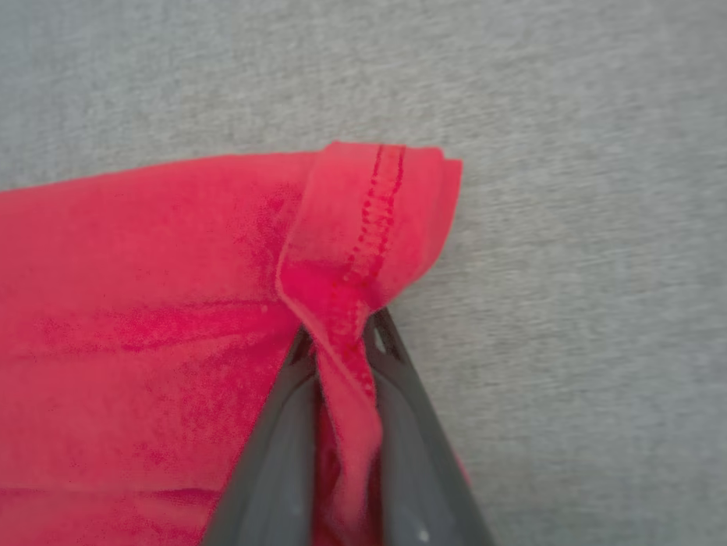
**distance the surface at (90, 259) and the surface at (440, 125)
[centimetres] Digits only.**
10.3

**Straight-line distance, the surface at (576, 394) to the surface at (48, 259)? [centimetres] Digits only.**
14.7

**Quick one: depth of the surface at (440, 125)? [centimetres] Digits only.**
10.7

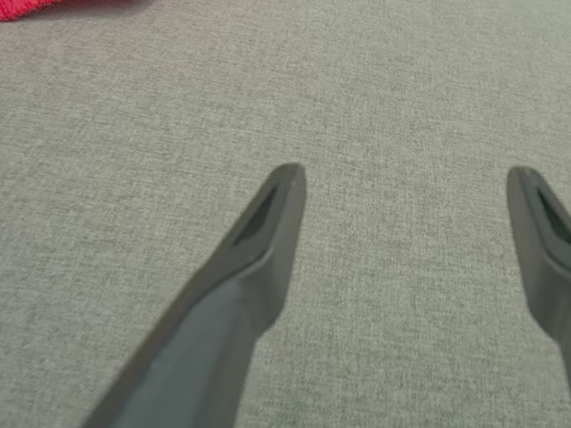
**distance the surface at (370, 380) and the surface at (353, 247)
[centimetres] Digits only.**
4.9

**Straight-line distance, the surface at (274, 372) to the surface at (525, 373)? [centimetres] Digits only.**
8.7

**Quick one: depth of the surface at (370, 380)? [centimetres] Digits only.**
16.9

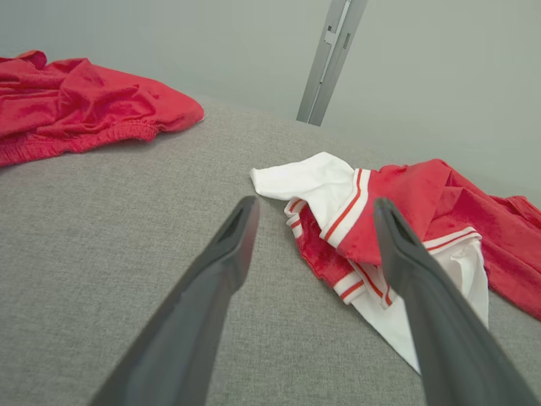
**distance the surface at (531, 58) and the surface at (120, 175)
[centimetres] Digits only.**
97.5

**Straight-line distance, the surface at (181, 82) to the surface at (392, 334)? [centimetres] Digits only.**
76.1

**Quick one: depth of the surface at (181, 82)? [centimetres] Digits only.**
75.9

